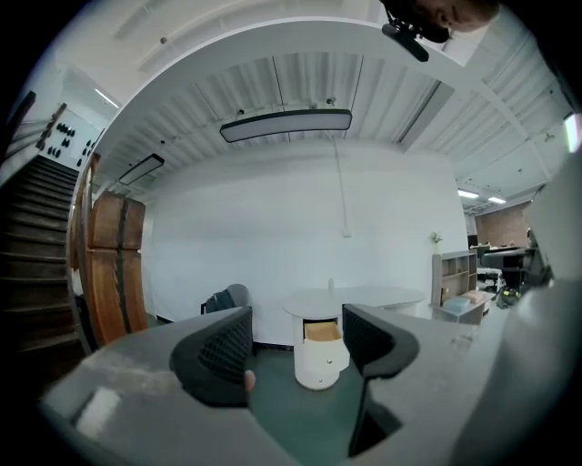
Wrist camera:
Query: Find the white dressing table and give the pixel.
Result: <364, 298>
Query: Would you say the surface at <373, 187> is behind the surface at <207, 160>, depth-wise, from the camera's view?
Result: No
